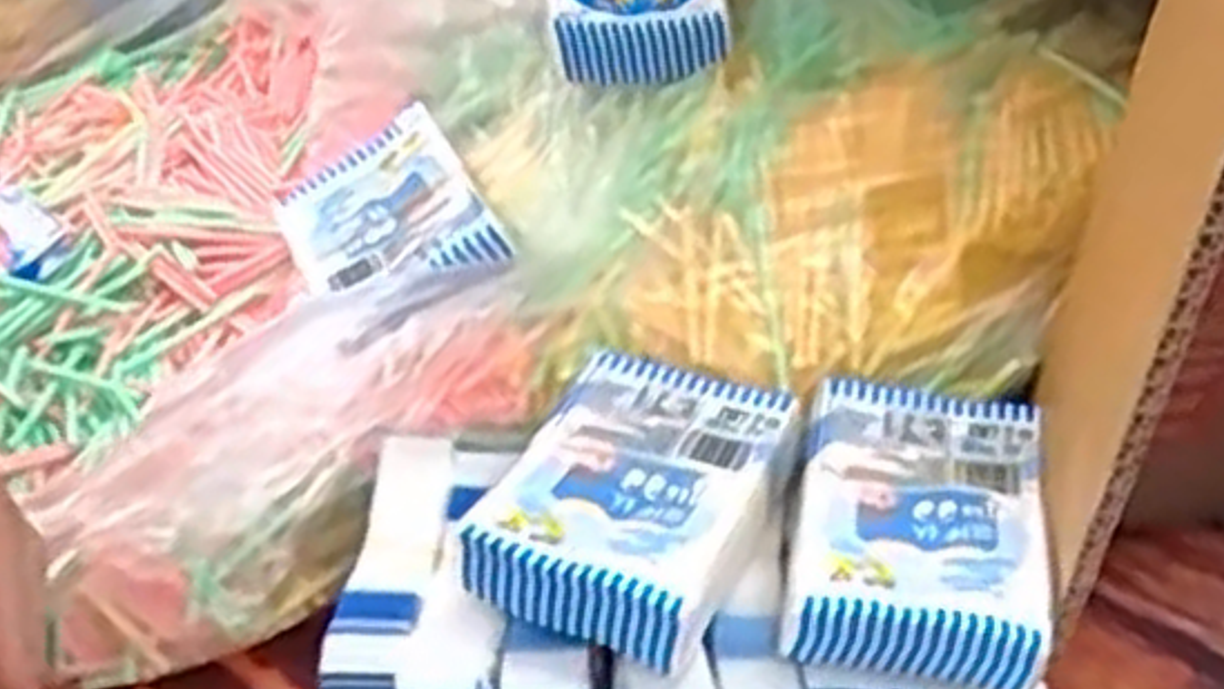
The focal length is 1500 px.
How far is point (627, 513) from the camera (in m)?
0.43
